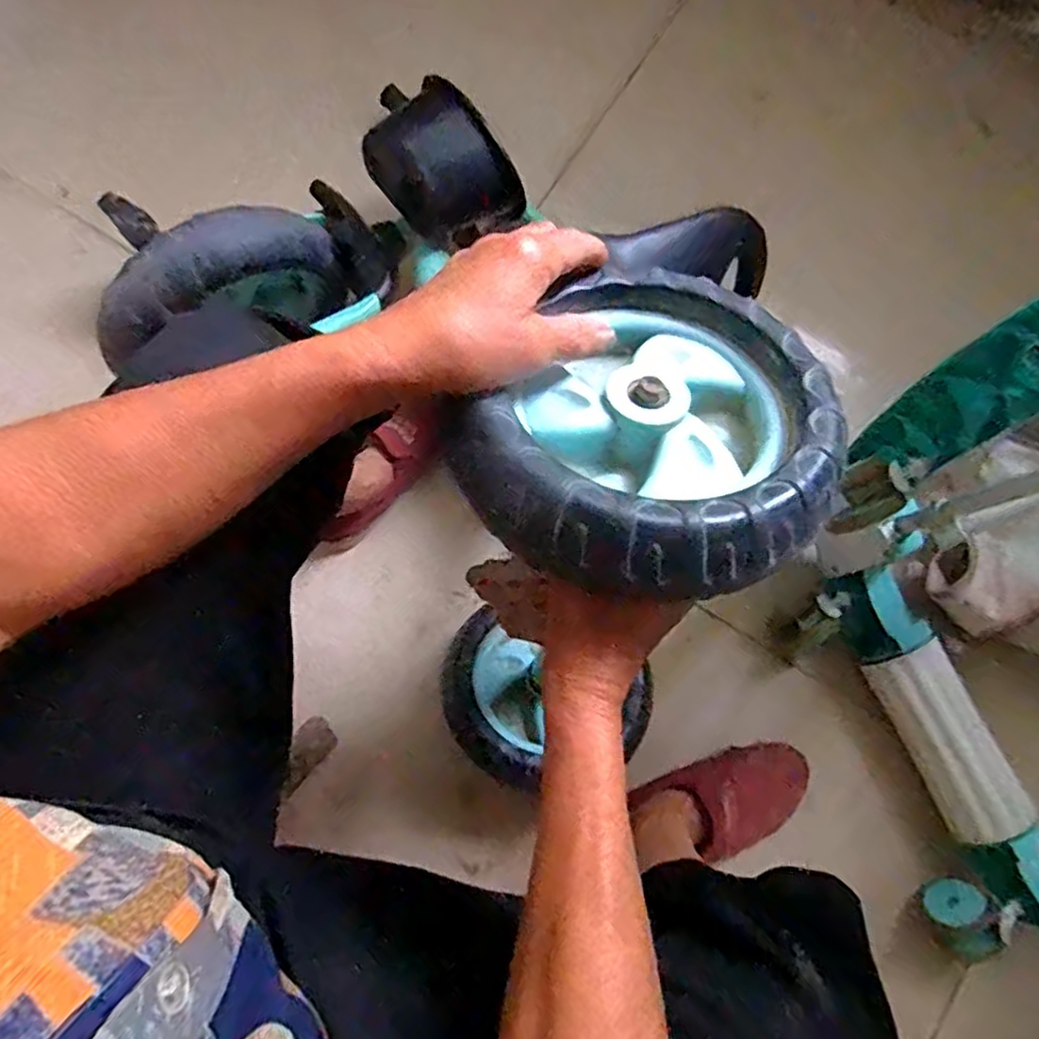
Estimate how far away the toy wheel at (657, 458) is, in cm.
34.6
